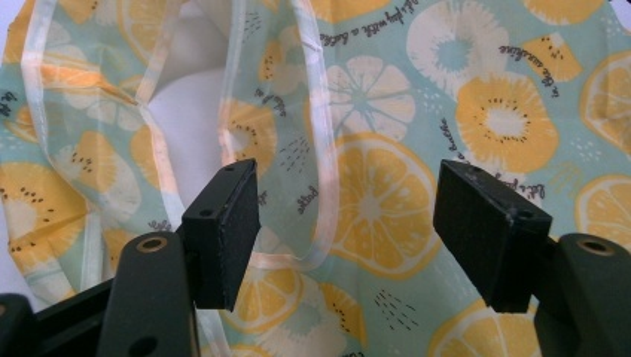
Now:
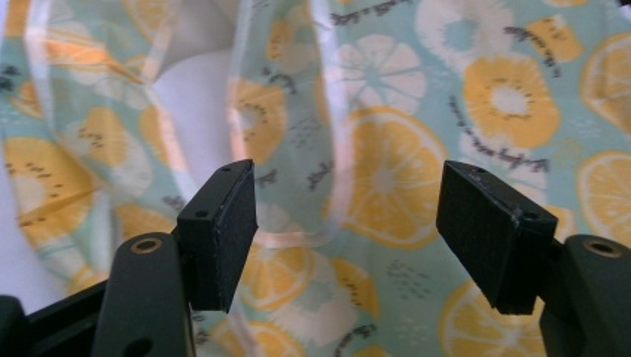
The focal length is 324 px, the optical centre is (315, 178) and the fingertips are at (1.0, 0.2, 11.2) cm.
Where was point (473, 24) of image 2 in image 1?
[468, 43]
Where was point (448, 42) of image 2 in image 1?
[441, 62]
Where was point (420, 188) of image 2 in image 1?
[407, 217]
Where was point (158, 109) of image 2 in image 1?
[151, 129]
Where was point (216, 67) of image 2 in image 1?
[210, 86]
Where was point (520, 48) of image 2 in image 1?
[516, 67]
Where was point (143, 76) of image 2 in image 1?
[138, 97]
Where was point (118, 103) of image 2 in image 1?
[110, 126]
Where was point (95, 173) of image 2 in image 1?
[87, 196]
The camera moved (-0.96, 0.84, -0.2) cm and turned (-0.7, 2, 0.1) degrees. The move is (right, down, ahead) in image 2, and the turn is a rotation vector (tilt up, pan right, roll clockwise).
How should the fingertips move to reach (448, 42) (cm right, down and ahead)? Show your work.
Match in image 1: (441, 62)
Lens distortion: small
Corrected for the turn = (441, 62) rotated by (0.7, -2, -0.1) degrees = (428, 59)
Parallax in x = 428 − 448 = -20 px
Pixels from centre = 428 − 315 = 113 px
Depth = (focal length × move right − pixels from centre × move ahead) / parallax = (324 × (-0.96) − 113 × (-0.2)) / (-20) = (-311.04 − (-22.6)) / (-20) = -288.44 / (-20) = 14.4 cm
Right of the camera = (x − centre x) × depth / focal length = (448 − 315) × 14.4 / 324 = 5.9 cm
Down from the camera = (y − centre y) × depth / focal length = (42 − 178) × 14.4 / 324 = -6.0 cm
Offset = (right, down, depth) − fingertips = (5.9, -6.0, 14.4) − (1.0, 0.2, 11.2) = (4.9, -6.2, 3.2) cm
Would closing now pinch that exact spot? no
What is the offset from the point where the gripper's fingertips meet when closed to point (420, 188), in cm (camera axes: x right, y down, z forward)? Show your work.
Match in image 1: (407, 217)
Lens distortion: small
Corrected for the turn = (407, 217) rotated by (0.7, -2, -0.1) degrees = (395, 213)
Parallax in x = 395 − 420 = -25 px
Pixels from centre = 395 − 315 = 80 px
Depth = (focal length × move right − pixels from centre × move ahead) / parallax = (324 × (-0.96) − 80 × (-0.2)) / (-25) = (-311.04 − (-16)) / (-25) = -295.04 / (-25) = 11.8 cm
Right of the camera = (x − centre x) × depth / focal length = (420 − 315) × 11.8 / 324 = 3.8 cm
Down from the camera = (y − centre y) × depth / focal length = (188 − 178) × 11.8 / 324 = 0.4 cm
Offset = (right, down, depth) − fingertips = (3.8, 0.4, 11.8) − (1.0, 0.2, 11.2) = (2.8, 0.2, 0.6) cm
Would closing now pinch that exact spot? maybe
